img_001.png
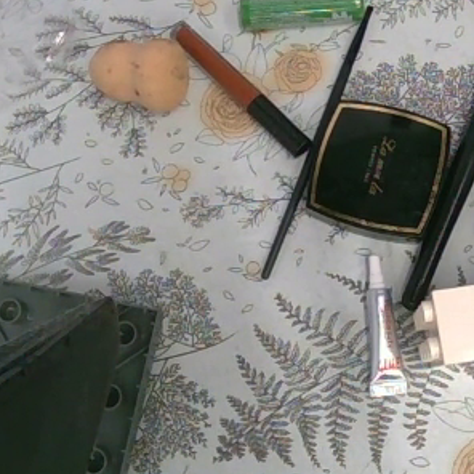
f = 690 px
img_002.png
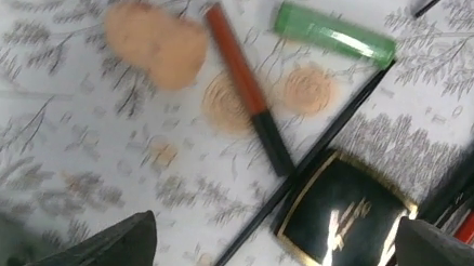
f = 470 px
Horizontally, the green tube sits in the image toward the right.
